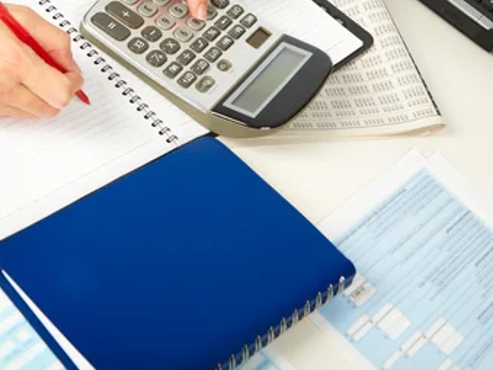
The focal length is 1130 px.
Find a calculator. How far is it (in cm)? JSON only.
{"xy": [207, 54], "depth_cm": 85.0}
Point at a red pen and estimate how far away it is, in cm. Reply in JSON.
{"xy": [13, 25], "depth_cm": 79.3}
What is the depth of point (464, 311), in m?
0.83
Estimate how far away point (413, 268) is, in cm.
83.7
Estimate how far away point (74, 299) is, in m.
0.74
